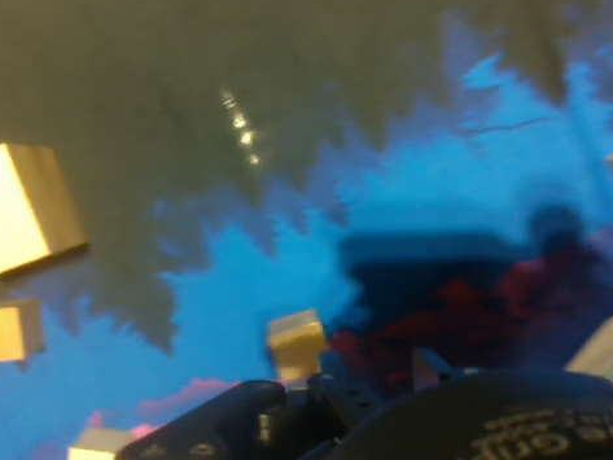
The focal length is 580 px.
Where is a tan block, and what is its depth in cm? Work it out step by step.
Position in the image: (4, 324)
Edge pixels: (2, 302), (8, 361)
Apparent size = sqrt((8 - 2)^2 + (361 - 302)^2) = 59 px
Actual size ≈ 3.4 cm
Depth = focal length * actual size / apparent size = 580 * 3.4 / 59 = 33.4 cm
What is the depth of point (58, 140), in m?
0.355
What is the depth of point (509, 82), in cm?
35.1
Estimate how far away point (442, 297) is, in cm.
36.0
